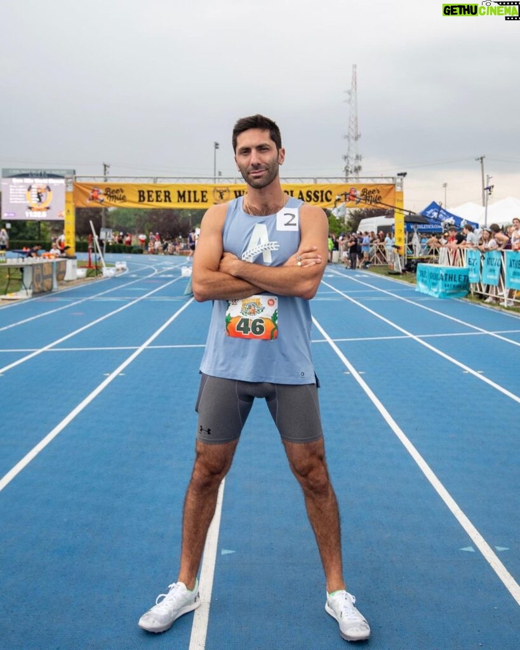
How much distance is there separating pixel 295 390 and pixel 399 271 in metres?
26.4

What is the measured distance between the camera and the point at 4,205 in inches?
1313

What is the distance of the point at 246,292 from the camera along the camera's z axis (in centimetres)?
280

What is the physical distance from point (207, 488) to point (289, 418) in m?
0.46

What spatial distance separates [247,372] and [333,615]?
1.05 m

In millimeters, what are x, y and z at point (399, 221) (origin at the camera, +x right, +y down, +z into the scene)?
(5332, -3962, 26781)

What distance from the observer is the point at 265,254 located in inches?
111

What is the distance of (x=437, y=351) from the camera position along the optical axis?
9.90 m

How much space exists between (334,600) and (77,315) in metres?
12.7

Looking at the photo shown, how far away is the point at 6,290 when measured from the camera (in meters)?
19.0

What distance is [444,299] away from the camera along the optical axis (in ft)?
60.0

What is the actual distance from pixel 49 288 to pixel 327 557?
19.1 metres

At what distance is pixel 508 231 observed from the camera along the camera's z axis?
1767cm

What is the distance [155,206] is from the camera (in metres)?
26.5

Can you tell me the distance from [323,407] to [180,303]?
11.1 meters

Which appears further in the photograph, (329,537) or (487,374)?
(487,374)

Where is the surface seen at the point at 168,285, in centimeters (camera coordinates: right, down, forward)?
(-304, -130, 2333)

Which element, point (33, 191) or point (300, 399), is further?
point (33, 191)

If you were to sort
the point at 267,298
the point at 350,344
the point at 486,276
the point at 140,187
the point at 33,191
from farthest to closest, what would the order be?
the point at 33,191, the point at 140,187, the point at 486,276, the point at 350,344, the point at 267,298

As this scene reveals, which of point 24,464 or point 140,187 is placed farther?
point 140,187

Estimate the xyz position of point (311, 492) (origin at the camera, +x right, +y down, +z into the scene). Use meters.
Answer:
(0.21, 0.69, 2.88)

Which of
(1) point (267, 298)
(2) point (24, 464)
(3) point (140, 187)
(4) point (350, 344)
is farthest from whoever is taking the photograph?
(3) point (140, 187)

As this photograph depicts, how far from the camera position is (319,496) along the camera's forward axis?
2.88 metres
